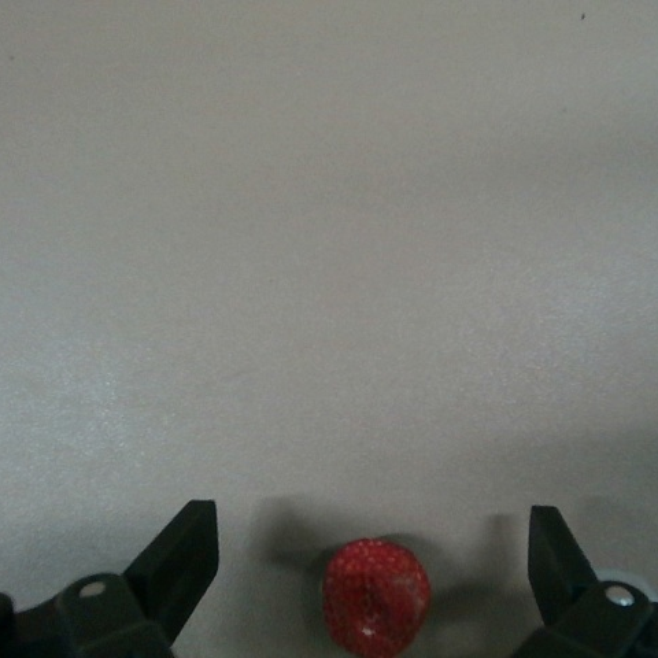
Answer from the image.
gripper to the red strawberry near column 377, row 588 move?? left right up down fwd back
0.2 centimetres right; 0.5 centimetres down; 2.0 centimetres back
